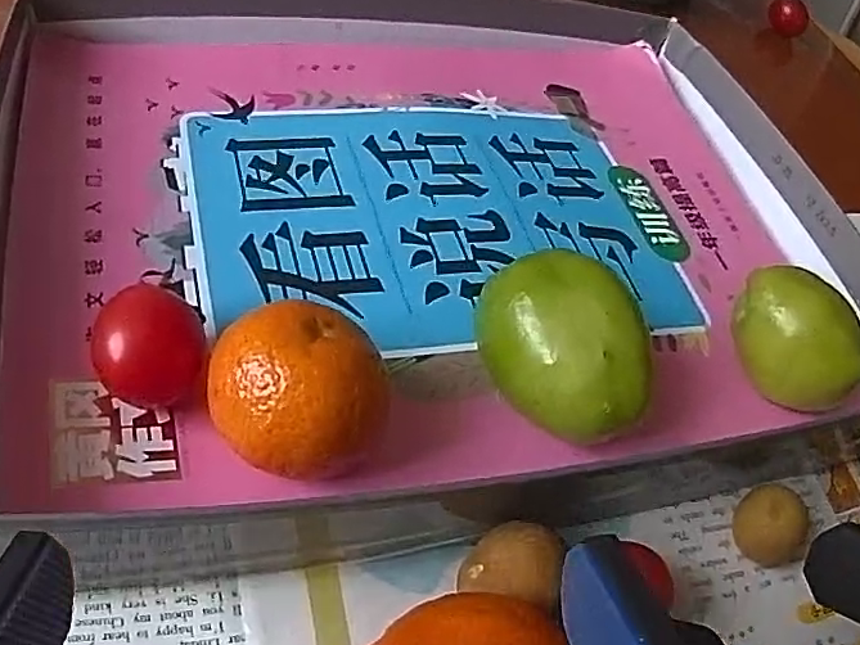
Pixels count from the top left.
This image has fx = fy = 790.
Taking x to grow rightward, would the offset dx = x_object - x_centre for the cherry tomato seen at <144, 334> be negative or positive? negative
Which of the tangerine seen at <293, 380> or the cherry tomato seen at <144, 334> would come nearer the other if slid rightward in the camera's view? the cherry tomato
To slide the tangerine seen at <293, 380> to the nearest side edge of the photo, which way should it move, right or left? left
